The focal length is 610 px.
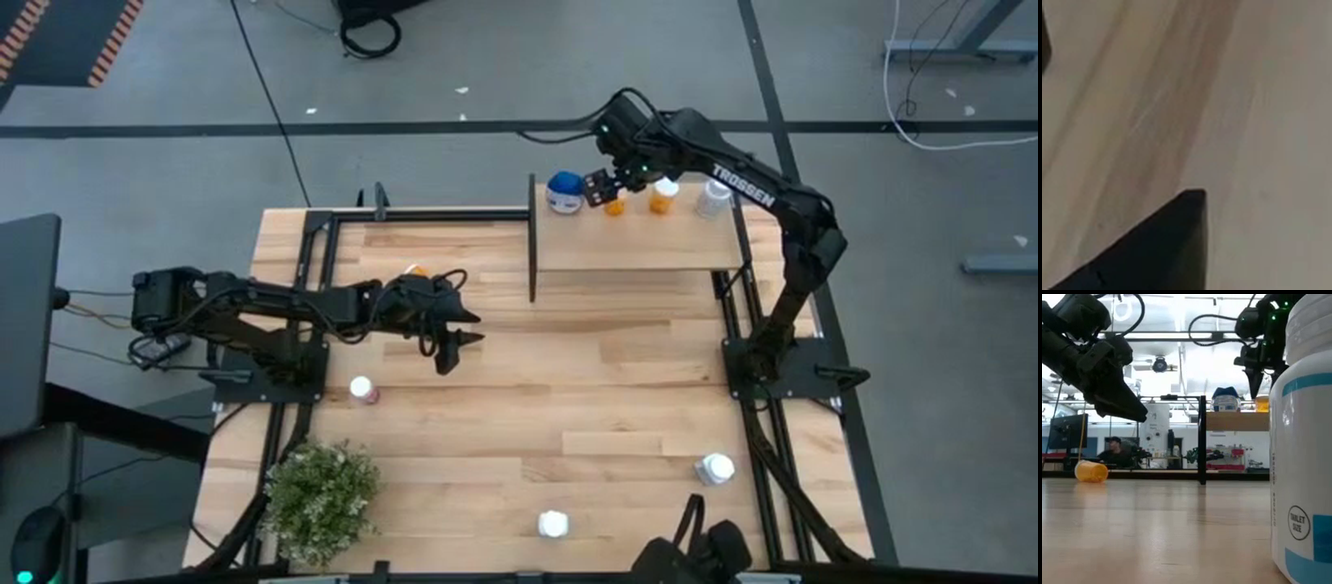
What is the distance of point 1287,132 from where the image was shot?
0.252 metres

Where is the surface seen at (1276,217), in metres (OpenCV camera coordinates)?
(0.035, 0.028, 0.232)

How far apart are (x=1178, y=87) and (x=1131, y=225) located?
66 mm

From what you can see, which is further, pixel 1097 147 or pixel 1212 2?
pixel 1212 2

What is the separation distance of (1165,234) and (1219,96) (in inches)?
7.02

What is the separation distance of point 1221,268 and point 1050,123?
3.54 inches

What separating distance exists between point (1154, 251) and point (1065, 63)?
7.78 inches

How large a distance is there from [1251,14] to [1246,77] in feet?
0.128

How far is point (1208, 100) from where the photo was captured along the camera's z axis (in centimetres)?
25.9

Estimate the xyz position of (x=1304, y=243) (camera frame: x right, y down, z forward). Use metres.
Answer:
(0.044, 0.037, 0.227)

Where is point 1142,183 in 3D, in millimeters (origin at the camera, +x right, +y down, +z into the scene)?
(-16, 15, 237)

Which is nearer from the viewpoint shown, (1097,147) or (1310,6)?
(1097,147)

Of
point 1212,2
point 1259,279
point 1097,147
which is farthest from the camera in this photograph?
point 1212,2

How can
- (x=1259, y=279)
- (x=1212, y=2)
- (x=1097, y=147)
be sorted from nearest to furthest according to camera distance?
(x=1259, y=279), (x=1097, y=147), (x=1212, y=2)

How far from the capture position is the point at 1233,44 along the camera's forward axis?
0.906 feet

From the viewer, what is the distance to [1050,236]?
22.5 cm

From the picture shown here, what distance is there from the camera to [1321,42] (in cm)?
28.0

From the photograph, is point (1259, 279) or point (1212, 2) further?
point (1212, 2)

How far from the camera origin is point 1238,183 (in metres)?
0.239

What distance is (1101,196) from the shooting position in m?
0.234

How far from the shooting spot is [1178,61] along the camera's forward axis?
0.270m

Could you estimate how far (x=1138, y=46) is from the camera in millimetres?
273
